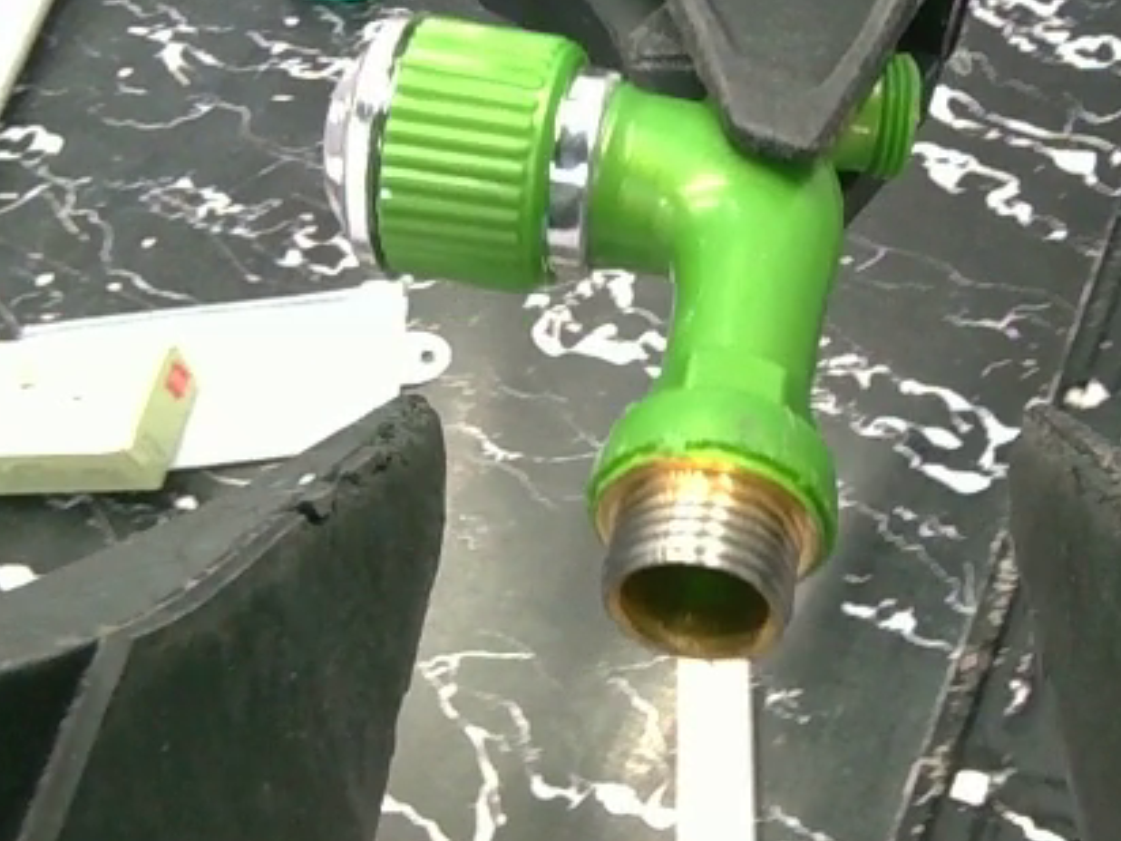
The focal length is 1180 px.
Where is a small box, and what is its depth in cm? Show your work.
Location: (53, 415)
Opposite edges: (25, 341), (28, 494)
Span in the image = √((28 − 25)² + (494 − 341)²) = 153 px
Real span ≈ 6.0 cm
Distance = focal length × real span ÷ span in the image = 1180 × 6.0 ÷ 153 = 46.3 cm
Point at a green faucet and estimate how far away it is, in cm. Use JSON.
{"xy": [526, 175], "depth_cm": 15.0}
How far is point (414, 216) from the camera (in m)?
0.152
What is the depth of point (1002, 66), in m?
0.595
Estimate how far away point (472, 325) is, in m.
0.517
